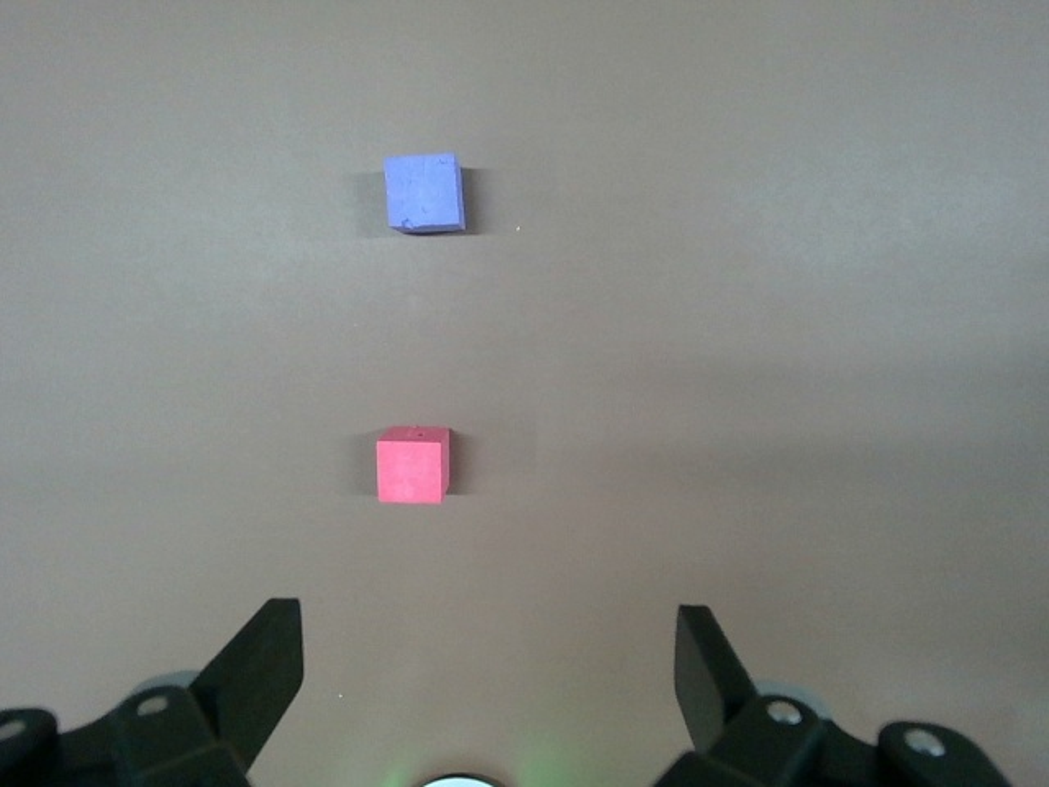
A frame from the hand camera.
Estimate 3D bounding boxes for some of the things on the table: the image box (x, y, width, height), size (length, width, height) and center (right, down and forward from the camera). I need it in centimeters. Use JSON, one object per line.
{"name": "pink cube", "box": [377, 426, 74, 77], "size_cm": [6.6, 6.6, 5.8], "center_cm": [-10.3, 6.5, 61.4]}

